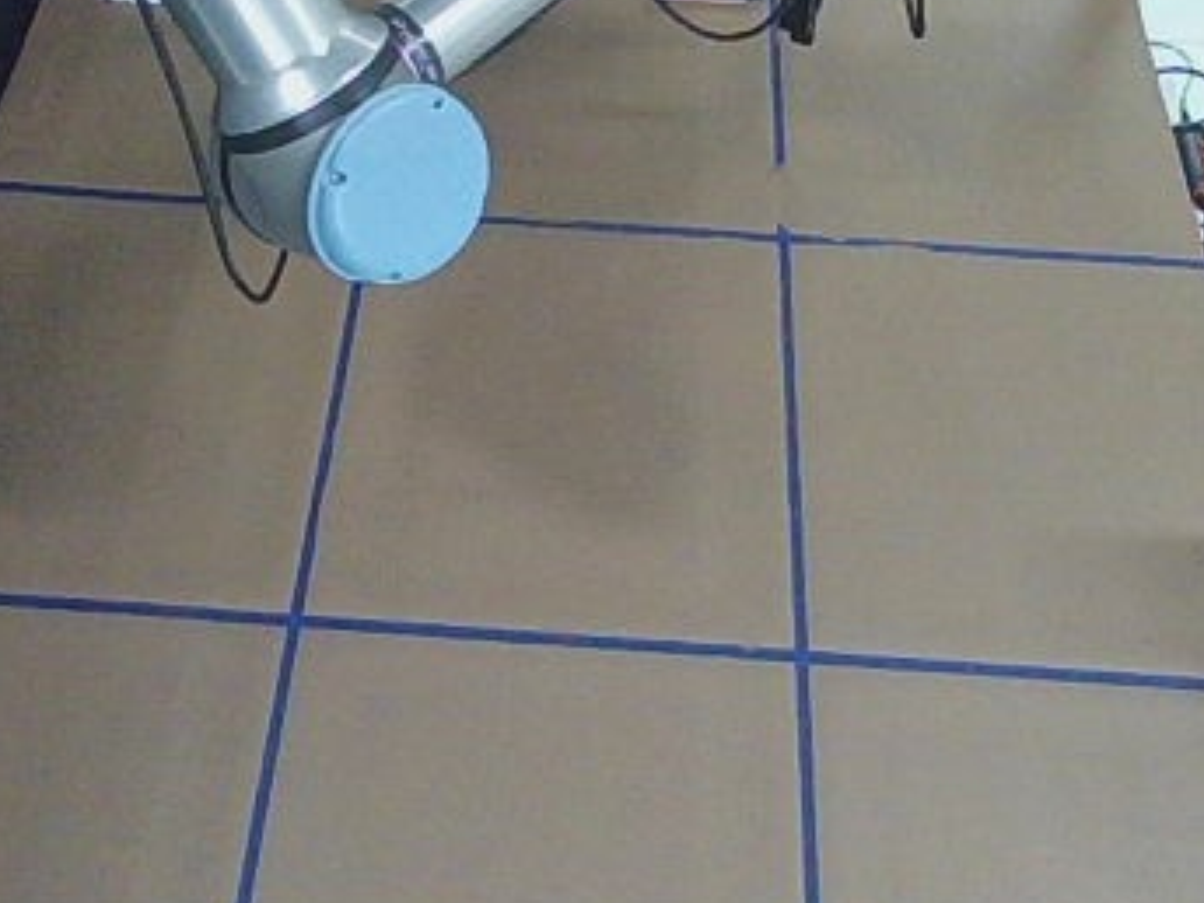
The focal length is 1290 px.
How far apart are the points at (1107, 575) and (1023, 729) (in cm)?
15.2
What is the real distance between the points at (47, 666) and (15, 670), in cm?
2.4
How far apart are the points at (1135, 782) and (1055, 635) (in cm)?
11.6
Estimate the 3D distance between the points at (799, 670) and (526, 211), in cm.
49.4
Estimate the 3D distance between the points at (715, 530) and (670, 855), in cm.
25.3
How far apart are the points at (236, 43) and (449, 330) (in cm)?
52.6
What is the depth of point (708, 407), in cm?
113.3
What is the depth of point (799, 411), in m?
1.130
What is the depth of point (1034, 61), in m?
1.374
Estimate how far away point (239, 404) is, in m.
1.131
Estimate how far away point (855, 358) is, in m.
1.163
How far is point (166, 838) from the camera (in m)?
0.932
